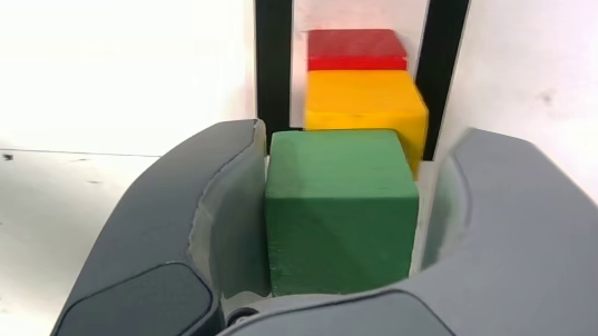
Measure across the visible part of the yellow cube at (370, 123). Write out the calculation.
Physical size ≈ 3.9 cm
Edges: (305, 123), (427, 123)
Size in pixels = 427 − 305 = 122 px
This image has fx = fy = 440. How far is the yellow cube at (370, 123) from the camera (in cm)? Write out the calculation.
Distance = focal length × physical size ÷ size in pixels = 440 × 3.9 ÷ 122 = 14.1 cm
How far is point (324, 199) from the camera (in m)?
0.114
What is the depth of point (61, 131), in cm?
25.2
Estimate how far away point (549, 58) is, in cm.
20.4
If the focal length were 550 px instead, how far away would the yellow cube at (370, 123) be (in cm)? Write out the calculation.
Distance = focal length × physical size ÷ size in pixels = 550 × 3.9 ÷ 122 = 17.6 cm
